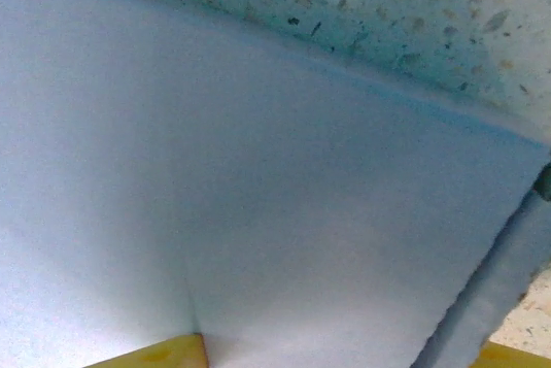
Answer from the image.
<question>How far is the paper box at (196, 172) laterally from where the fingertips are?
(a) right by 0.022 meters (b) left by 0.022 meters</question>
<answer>(b)</answer>
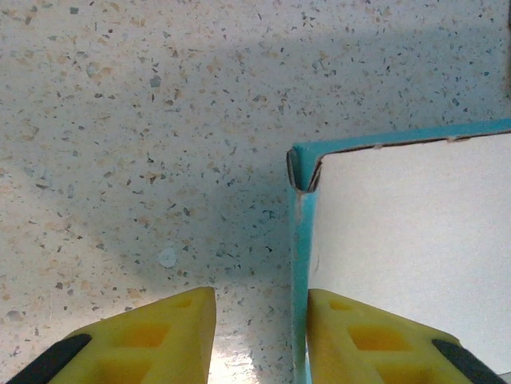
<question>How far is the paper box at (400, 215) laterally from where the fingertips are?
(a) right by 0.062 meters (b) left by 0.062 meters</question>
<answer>(a)</answer>
